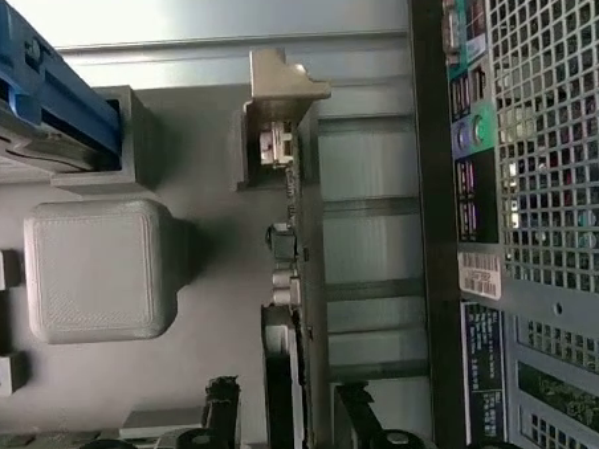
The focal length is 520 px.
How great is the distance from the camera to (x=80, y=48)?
0.242 metres

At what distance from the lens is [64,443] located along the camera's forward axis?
218 mm

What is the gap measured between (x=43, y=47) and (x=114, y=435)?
0.173m

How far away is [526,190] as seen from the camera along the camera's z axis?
0.187 meters

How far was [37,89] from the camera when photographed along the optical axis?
0.119m

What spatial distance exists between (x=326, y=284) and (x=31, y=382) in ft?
0.482

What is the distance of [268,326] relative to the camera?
17.4 centimetres

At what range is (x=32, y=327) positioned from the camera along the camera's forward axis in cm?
10.0

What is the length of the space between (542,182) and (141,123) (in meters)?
0.153

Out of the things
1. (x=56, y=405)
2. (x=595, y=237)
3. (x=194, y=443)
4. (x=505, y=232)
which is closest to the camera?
(x=194, y=443)

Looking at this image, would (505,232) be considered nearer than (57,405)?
Yes

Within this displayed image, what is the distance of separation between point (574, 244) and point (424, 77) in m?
0.109

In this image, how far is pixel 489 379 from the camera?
0.243 m

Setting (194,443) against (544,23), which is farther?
(544,23)

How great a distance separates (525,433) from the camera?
231 millimetres

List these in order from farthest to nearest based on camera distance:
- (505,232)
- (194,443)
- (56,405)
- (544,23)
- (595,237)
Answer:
(56,405), (505,232), (544,23), (595,237), (194,443)

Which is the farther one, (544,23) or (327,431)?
(327,431)

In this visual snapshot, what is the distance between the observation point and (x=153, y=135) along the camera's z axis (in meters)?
0.234

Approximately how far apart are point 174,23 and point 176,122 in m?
0.049

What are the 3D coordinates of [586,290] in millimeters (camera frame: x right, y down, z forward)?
(83, 19, 156)

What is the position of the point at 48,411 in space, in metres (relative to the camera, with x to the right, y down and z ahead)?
(-0.117, 0.088, 0.232)

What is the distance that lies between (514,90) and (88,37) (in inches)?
7.46

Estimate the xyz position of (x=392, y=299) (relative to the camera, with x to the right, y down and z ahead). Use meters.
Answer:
(0.045, 0.037, 0.257)
